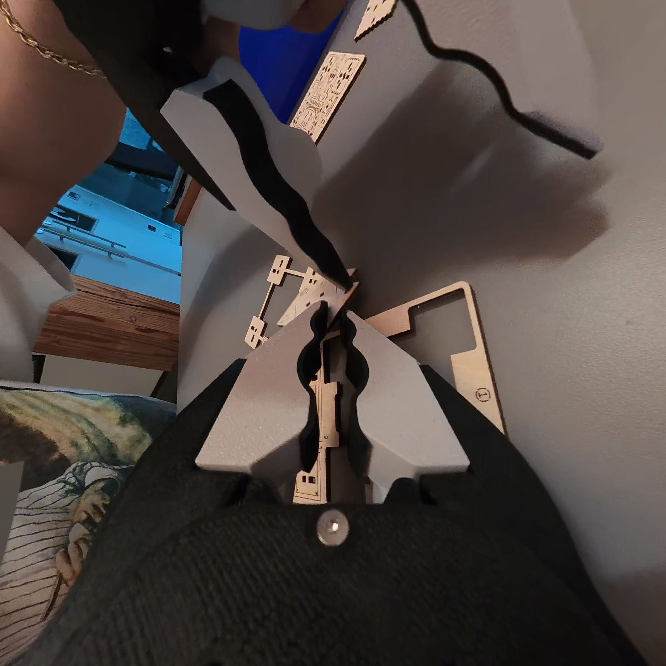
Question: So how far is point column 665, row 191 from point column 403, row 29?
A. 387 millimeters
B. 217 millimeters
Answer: B.

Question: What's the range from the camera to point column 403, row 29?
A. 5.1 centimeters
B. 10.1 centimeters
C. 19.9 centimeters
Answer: C.

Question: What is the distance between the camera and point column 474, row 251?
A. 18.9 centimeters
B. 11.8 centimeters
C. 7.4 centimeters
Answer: B.

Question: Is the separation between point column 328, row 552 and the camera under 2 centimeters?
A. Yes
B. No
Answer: B.

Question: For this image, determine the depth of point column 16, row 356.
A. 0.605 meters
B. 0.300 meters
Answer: B.

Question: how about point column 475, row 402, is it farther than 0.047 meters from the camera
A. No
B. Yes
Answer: B.

